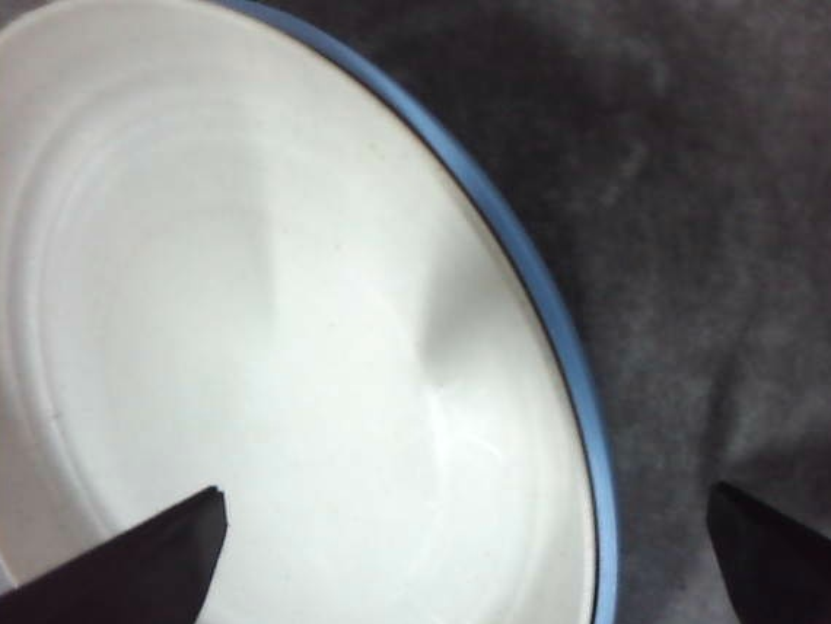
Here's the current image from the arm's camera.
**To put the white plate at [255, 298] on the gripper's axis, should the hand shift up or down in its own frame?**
Up.

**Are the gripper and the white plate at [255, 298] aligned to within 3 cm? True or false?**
False.

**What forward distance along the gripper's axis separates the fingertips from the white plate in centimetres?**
About 5.6 cm.

